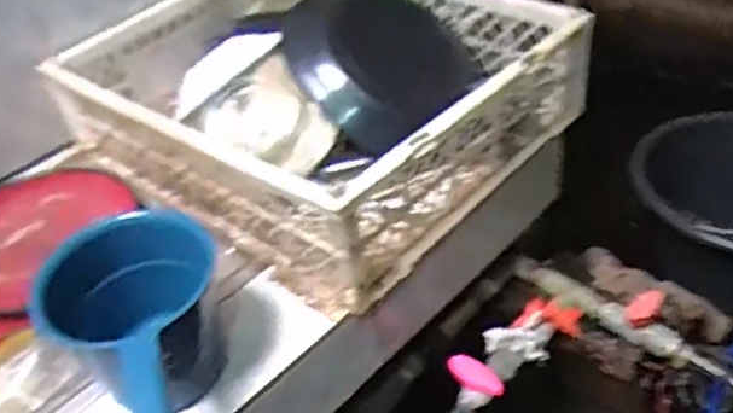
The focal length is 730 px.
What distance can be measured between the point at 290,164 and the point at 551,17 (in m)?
0.341

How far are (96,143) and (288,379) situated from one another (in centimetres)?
46.4

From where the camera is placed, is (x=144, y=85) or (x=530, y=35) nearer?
(x=530, y=35)

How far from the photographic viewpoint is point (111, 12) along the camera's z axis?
936mm

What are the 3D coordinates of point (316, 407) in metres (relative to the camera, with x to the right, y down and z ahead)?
(-0.047, 0.190, 0.694)

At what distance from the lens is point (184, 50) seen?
99.2cm

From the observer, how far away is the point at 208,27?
101.4 centimetres

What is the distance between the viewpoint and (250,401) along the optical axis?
0.625 meters

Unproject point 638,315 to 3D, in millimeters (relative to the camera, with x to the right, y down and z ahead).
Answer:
(295, 119, 788)

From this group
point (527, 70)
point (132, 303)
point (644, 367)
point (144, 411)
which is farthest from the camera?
point (644, 367)

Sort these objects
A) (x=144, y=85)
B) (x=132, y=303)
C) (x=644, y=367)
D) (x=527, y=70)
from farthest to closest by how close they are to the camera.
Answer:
(x=144, y=85)
(x=644, y=367)
(x=527, y=70)
(x=132, y=303)

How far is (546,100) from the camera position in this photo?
822mm

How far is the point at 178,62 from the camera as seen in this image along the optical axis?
1.005 metres

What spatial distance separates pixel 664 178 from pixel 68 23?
2.586ft

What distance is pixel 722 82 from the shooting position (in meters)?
1.857

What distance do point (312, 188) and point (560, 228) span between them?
53.60 inches

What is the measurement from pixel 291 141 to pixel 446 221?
0.185 m

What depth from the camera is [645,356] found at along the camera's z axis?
2.643ft

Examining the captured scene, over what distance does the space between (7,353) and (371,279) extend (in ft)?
1.221

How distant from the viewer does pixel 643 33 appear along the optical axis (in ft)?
6.152

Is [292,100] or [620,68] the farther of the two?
[620,68]

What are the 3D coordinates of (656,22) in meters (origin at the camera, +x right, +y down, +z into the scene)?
(0.749, -0.475, 1.858)

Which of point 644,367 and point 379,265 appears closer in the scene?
point 379,265
